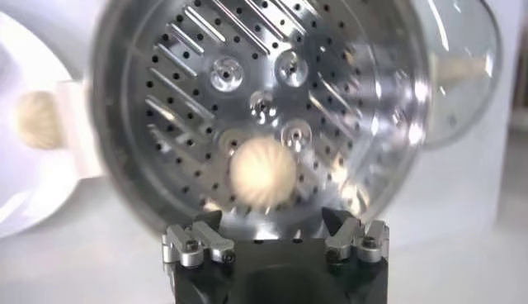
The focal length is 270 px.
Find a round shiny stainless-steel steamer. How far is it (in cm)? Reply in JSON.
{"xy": [219, 73], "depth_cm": 28.1}
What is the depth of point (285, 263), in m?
0.14
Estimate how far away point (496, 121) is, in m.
0.57
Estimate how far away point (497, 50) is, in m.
0.53
